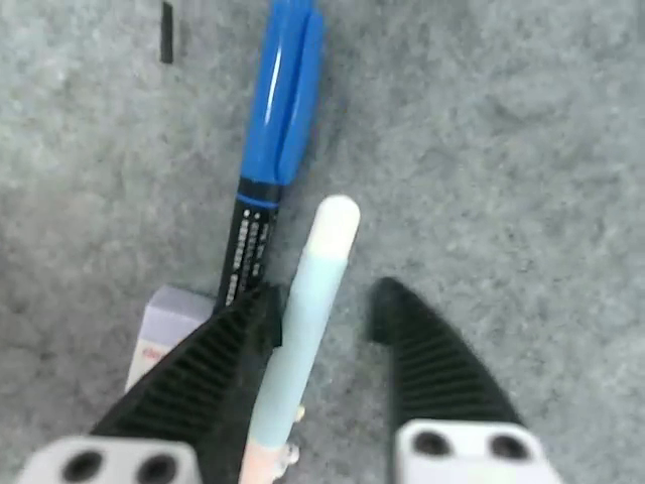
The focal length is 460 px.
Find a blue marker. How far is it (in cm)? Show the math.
Location: (285, 101)
Edges: (244, 152), (300, 162)
Size in pixels = sqrt((300 - 244)^2 + (162 - 152)^2) = 57 px
Physical size: about 1.3 cm
Distance from the camera = focal length * physical size / size in pixels = 460 * 1.3 / 57 = 10.5 cm
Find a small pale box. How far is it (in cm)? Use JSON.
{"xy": [159, 329], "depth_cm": 11.0}
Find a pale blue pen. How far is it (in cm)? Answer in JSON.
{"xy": [313, 303], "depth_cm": 11.9}
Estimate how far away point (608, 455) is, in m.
0.136
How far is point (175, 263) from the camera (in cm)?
11.8
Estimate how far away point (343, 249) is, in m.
0.117
